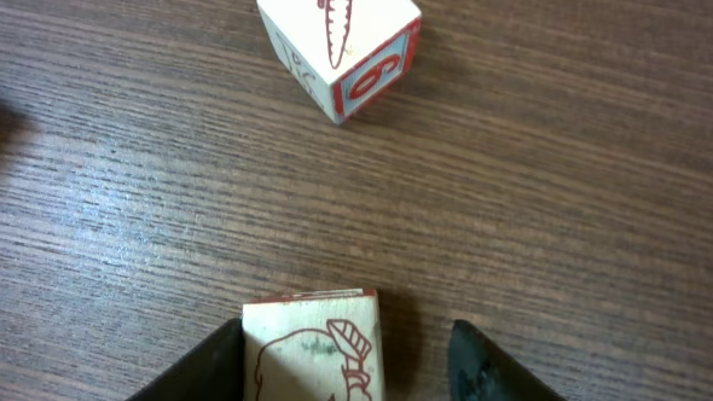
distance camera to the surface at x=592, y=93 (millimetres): 127
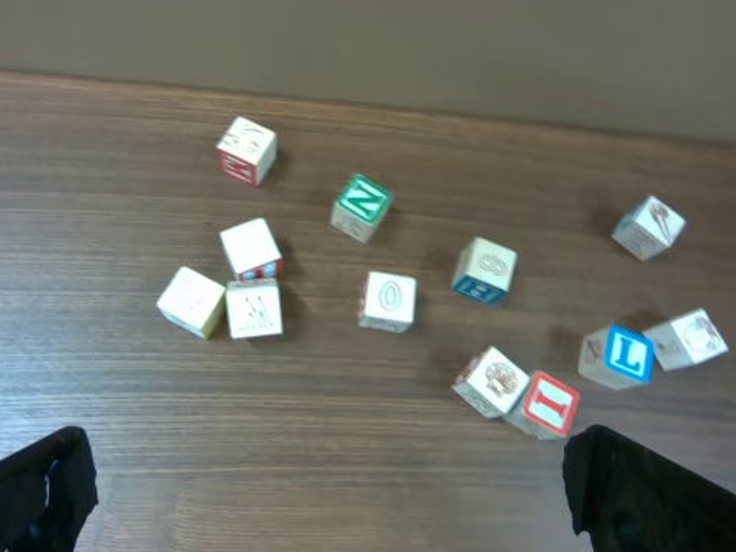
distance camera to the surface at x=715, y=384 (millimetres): 366
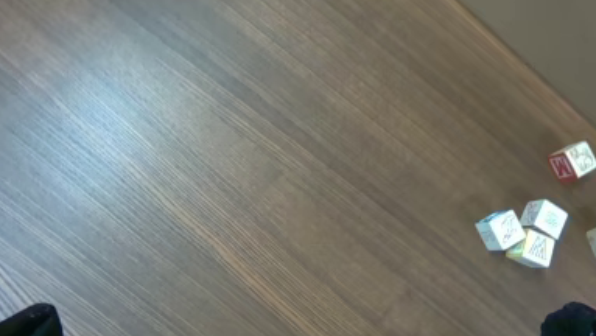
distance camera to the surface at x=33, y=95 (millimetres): 462
